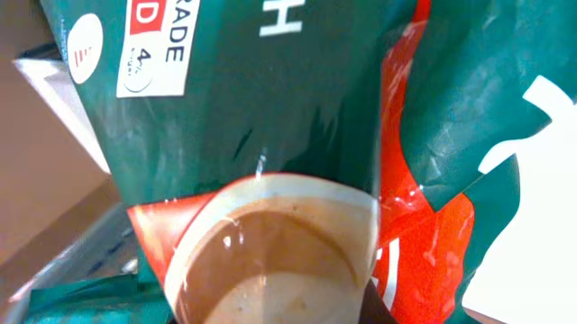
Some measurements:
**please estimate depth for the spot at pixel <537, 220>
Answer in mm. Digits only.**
320

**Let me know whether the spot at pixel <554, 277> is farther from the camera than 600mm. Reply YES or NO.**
NO.

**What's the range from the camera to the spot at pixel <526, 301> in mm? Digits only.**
409

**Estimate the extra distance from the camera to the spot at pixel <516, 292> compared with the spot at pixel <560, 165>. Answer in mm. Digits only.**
134

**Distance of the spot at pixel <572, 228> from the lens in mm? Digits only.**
307

